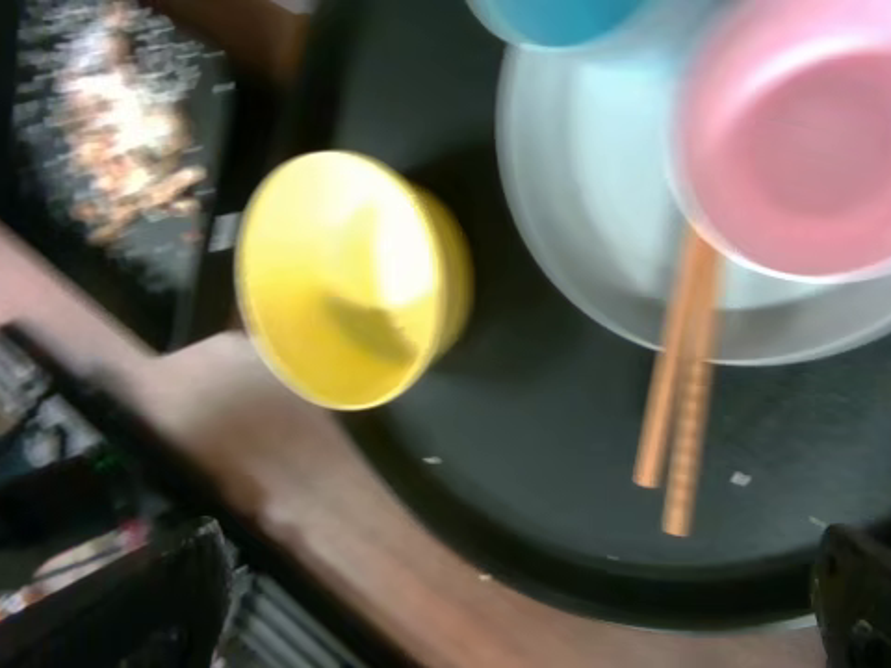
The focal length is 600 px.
Annotating this image, I draw a line starting at the gripper and ending at the pink cup near [849, 112]. Does it head left or right?
right
Suppose the picture is spun 180°: on which side of the pink cup near [849, 112] does the light-blue cup near [598, 28] land, left or right?
right
If the camera swivels sideways, in which direction, left or right, does the light-blue cup near [598, 28] get centred before it is lost?
right
